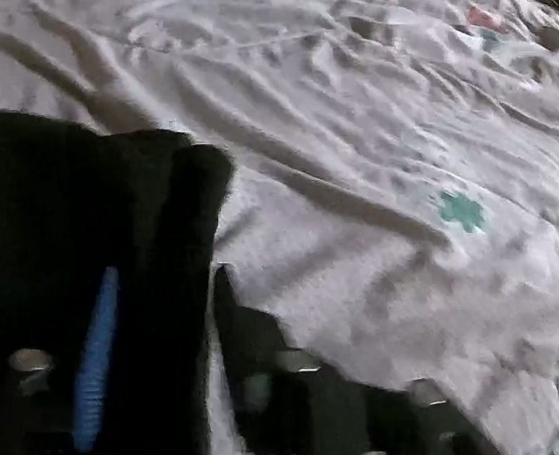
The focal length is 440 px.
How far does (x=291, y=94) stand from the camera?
0.812 ft

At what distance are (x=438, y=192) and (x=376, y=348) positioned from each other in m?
0.10

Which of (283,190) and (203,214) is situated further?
(283,190)

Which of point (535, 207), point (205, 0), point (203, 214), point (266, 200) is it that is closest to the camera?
point (203, 214)

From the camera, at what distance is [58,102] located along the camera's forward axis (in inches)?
8.13

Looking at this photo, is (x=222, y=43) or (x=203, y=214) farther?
(x=222, y=43)

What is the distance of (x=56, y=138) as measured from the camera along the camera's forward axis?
0.14 meters

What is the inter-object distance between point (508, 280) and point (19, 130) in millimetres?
228

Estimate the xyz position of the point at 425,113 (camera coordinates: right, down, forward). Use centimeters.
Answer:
(9.9, -6.9, 26.8)

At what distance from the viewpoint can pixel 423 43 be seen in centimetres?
31.8

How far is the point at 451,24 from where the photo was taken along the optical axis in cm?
36.2

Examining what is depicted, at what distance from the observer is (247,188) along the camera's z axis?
7.75 inches

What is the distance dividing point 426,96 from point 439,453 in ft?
0.86

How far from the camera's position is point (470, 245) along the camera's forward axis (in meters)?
0.21

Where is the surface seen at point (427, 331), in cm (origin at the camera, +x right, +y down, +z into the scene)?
(6.4, 4.4, 17.4)

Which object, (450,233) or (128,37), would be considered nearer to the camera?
(450,233)

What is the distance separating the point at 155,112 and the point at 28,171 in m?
0.09

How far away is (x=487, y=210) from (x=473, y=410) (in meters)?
0.11

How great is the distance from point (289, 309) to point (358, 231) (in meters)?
0.05

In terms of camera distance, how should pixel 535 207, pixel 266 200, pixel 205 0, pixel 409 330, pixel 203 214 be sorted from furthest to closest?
pixel 205 0, pixel 535 207, pixel 266 200, pixel 409 330, pixel 203 214

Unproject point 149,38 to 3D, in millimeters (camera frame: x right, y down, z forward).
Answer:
(-80, -121, 251)

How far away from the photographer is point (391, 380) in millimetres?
160

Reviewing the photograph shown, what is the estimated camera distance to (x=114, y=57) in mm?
230
